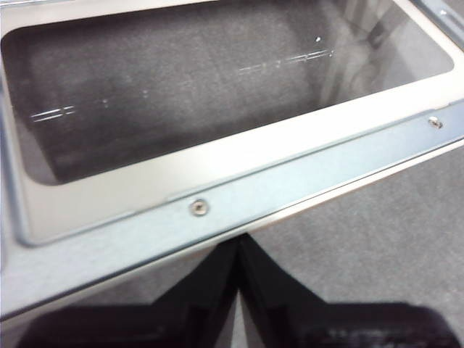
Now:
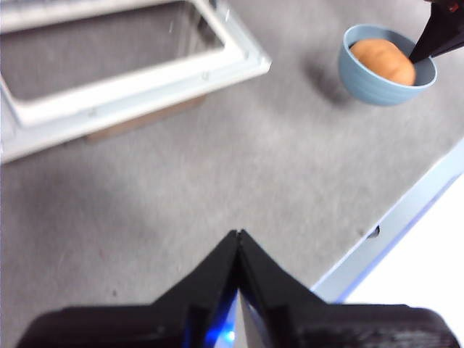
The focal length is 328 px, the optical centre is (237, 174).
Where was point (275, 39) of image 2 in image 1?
out of view
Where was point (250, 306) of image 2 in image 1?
on the gripper
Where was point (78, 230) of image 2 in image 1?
out of view
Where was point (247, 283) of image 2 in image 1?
on the gripper
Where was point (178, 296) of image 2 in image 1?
on the gripper
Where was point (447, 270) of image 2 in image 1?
out of view
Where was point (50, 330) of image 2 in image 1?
on the gripper
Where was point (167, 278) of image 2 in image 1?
out of view
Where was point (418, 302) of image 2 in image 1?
out of view
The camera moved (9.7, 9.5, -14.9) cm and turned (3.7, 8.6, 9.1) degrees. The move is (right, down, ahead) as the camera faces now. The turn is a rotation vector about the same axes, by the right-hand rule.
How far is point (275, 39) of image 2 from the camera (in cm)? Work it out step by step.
In image 1: out of view, so can't triangulate
Depth by eye ≈ 48.8 cm
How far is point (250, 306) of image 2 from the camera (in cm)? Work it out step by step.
In image 1: it moves with the camera, so can't triangulate
Depth by eye ≈ 9.5 cm
